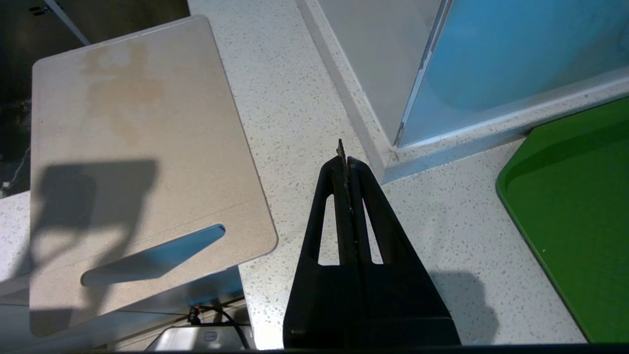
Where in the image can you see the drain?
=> I'd need a view that shows the drain, and this one doesn't.
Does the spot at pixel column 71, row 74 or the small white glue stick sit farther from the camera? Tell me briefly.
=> I don't see a small white glue stick.
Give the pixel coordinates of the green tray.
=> column 575, row 211
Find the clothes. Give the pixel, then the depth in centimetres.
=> I can't spot any clothes.
